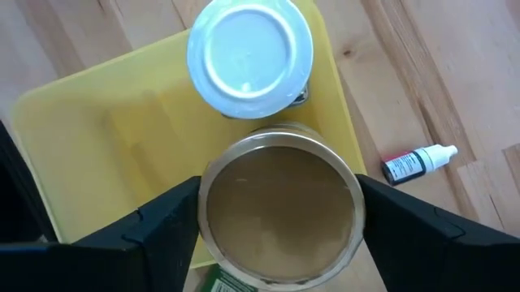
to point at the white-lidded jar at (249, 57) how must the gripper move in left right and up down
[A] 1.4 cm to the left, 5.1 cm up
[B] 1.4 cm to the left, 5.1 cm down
[A] 1.4 cm to the left, 5.1 cm up
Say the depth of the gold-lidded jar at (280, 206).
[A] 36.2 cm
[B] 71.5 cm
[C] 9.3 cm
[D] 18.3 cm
[C] 9.3 cm
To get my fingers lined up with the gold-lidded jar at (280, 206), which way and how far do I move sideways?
0.3 cm to the left
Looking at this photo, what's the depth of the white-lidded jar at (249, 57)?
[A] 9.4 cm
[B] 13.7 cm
[A] 9.4 cm
